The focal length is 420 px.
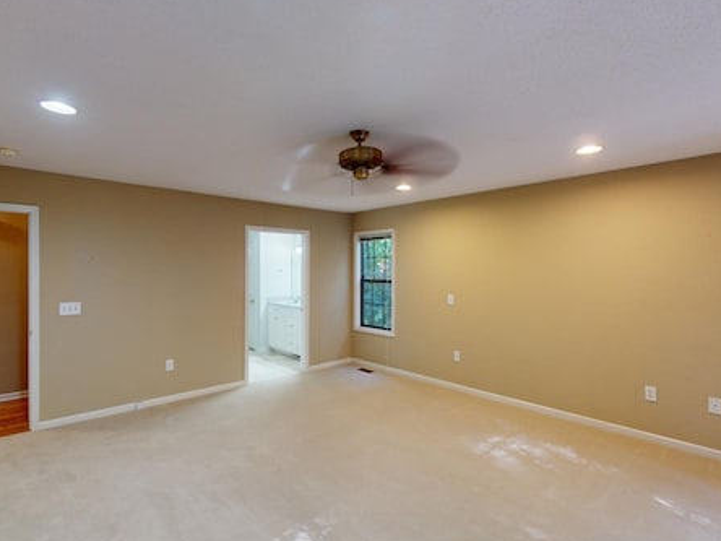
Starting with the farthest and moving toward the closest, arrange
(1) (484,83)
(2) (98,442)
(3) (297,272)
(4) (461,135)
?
(3) (297,272) > (2) (98,442) > (4) (461,135) > (1) (484,83)

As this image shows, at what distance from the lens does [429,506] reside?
2.60 m

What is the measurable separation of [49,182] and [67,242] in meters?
0.56

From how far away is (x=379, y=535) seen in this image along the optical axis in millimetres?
2309

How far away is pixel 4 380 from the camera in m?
4.53

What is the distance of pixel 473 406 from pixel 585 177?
2.54 meters

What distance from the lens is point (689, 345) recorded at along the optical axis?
3476 mm

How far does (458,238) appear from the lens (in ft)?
16.6

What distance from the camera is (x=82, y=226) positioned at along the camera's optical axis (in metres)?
3.95

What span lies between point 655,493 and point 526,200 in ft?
8.96

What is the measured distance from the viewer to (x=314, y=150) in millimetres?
3068

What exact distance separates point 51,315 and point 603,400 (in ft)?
16.9

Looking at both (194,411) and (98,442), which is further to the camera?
(194,411)

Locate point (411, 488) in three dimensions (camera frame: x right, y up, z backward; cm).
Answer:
(33, -144, -280)

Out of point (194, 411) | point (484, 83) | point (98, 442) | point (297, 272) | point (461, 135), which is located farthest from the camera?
point (297, 272)

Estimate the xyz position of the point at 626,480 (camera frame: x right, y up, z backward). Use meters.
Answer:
(1.84, -1.45, -2.98)

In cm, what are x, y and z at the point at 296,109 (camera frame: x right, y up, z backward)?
(-36, 89, -231)

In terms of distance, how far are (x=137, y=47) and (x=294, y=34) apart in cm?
66

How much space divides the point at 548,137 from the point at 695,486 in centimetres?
256

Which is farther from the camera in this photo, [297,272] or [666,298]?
[297,272]

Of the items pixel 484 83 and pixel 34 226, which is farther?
pixel 34 226

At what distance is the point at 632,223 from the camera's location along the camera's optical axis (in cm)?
375

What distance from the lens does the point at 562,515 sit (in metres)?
2.53
